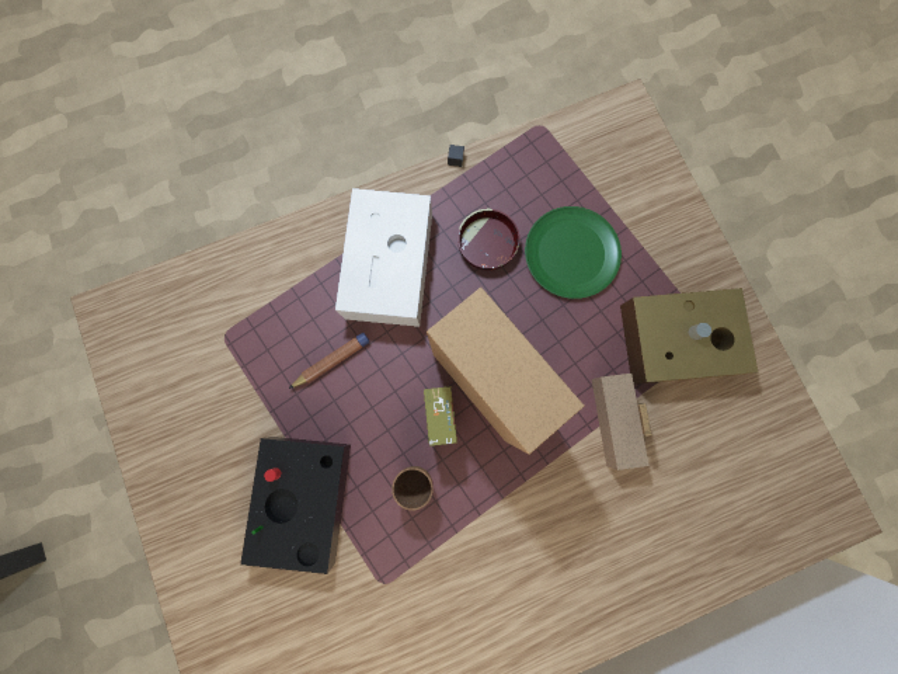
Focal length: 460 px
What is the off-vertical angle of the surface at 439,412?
90 degrees
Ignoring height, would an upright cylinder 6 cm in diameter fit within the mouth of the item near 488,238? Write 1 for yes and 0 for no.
1
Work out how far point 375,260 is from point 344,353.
14 cm
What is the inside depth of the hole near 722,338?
5 cm
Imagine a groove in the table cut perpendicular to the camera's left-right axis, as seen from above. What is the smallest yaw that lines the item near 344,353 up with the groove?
56 degrees
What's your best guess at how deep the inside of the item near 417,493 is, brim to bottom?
6 cm
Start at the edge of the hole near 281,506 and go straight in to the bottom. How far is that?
2 cm
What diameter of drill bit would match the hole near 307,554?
3 cm
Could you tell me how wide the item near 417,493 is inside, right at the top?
5 cm
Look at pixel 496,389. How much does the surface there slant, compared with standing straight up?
90 degrees
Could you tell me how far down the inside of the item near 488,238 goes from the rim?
2 cm
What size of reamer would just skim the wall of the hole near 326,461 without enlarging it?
2 cm
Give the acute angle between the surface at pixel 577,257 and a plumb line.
90 degrees
